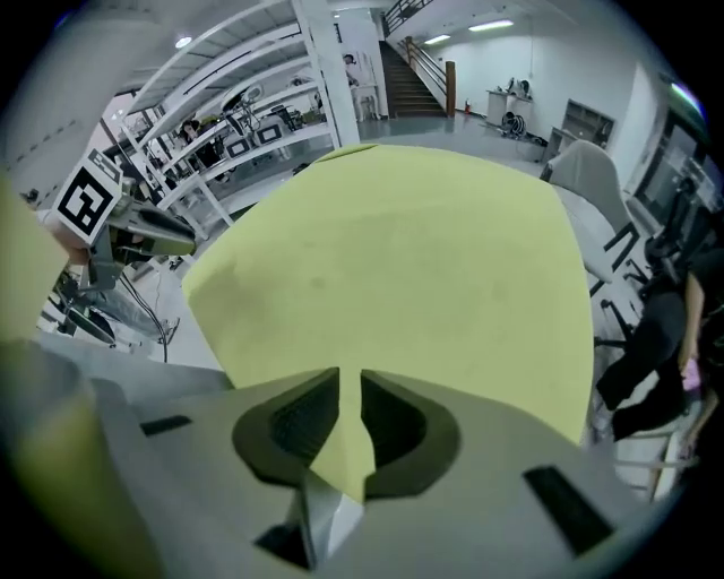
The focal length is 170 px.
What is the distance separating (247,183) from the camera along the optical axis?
1913 mm

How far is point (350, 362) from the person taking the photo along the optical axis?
0.134 metres

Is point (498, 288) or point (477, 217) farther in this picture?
point (477, 217)

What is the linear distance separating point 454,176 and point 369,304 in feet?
1.027

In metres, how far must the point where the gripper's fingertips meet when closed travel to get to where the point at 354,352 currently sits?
0.031

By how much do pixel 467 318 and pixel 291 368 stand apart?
16.5 cm

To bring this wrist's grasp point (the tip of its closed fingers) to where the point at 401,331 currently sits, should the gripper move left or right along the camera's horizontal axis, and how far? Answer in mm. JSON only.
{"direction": "right", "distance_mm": 47}

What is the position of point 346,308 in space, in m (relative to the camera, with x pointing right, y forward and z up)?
(-0.006, 0.152, -0.017)

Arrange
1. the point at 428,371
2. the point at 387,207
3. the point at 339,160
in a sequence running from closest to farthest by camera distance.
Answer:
the point at 428,371 < the point at 387,207 < the point at 339,160

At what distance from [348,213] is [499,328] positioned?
8.61 inches

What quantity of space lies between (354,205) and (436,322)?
190 millimetres

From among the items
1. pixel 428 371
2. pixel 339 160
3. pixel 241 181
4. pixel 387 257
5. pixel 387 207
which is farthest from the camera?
pixel 241 181

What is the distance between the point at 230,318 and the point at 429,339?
0.233 meters

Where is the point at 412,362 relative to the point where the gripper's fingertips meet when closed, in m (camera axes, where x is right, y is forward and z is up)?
(0.055, 0.020, -0.006)

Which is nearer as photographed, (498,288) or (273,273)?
(498,288)

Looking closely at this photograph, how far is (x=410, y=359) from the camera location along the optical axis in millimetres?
128

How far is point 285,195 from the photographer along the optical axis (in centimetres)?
34.3

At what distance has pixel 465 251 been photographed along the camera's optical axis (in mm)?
175

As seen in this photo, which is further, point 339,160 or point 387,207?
point 339,160

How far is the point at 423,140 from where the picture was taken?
1.674 meters

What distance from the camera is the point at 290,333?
151 millimetres

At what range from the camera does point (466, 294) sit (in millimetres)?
144

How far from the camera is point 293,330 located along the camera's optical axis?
152 millimetres

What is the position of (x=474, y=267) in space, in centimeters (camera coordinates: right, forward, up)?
(13.3, 16.2, 2.4)

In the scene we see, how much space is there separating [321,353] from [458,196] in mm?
301

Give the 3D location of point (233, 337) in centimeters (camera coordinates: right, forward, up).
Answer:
(-14.5, 18.0, -5.9)
